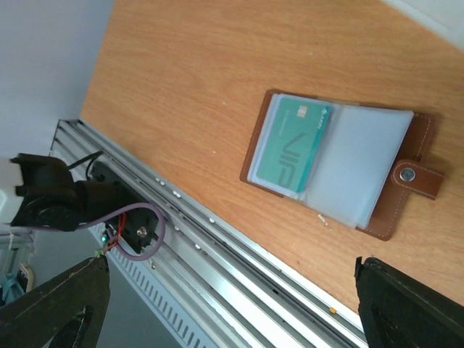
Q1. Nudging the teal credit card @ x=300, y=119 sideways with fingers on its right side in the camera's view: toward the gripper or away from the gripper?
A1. Toward the gripper.

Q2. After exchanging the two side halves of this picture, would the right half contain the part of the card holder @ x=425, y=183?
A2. No.

